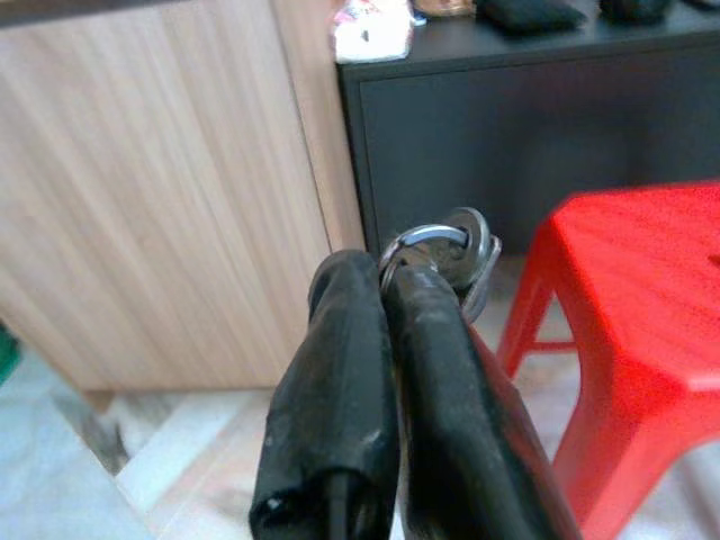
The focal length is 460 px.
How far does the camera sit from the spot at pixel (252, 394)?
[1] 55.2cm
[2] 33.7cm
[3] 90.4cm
[3]
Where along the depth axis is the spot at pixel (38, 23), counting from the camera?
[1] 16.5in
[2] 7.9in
[1]
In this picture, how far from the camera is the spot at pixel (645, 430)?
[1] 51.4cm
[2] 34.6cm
[2]
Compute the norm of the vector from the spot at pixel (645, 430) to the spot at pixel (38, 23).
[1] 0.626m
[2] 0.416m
[1]
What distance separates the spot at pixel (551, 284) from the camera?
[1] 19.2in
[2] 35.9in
[1]
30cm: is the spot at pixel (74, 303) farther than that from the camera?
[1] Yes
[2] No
[1]
